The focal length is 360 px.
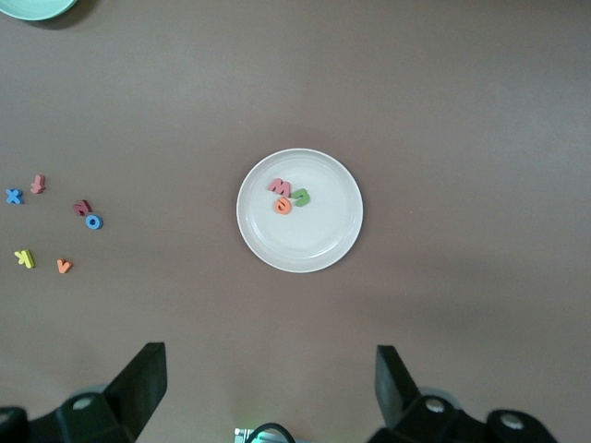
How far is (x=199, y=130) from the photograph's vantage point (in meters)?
0.574

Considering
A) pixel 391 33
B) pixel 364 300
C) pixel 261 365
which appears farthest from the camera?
pixel 261 365

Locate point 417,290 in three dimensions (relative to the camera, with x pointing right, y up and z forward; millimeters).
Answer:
(199, -112, 591)

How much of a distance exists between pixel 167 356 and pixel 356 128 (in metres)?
0.532

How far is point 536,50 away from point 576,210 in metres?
0.248

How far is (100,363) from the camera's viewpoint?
683mm

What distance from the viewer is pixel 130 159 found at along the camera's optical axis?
0.594 metres

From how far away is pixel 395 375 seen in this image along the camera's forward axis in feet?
0.400

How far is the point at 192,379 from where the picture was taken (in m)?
0.671

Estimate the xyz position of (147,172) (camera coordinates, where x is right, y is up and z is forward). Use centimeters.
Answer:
(-25.2, 8.5, 59.6)

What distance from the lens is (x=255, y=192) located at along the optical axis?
57.6 cm

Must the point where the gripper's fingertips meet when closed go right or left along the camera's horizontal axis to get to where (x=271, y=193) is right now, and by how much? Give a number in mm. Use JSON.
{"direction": "left", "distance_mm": 32}

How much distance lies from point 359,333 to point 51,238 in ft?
1.887

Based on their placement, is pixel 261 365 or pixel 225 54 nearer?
pixel 225 54

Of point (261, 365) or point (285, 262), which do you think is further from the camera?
point (261, 365)

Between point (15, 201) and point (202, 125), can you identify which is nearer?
point (202, 125)

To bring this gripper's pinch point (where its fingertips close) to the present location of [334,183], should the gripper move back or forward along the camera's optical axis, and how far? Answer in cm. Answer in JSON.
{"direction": "forward", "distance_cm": 39.8}

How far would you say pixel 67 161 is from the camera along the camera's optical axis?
605 millimetres

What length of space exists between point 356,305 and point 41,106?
0.625 meters

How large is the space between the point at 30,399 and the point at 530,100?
105.0 centimetres

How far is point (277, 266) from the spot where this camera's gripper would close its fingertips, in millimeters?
427

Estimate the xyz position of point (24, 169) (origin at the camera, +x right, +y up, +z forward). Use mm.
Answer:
(-475, 93, 615)

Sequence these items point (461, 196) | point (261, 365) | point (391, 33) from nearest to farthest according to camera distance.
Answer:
point (391, 33) → point (461, 196) → point (261, 365)

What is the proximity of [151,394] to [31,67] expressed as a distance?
664mm

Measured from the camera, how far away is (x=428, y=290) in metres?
0.590

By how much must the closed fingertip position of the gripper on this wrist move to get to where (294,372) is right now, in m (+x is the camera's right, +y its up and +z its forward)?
(0.004, -0.211, 0.481)

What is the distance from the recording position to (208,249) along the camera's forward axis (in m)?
0.615
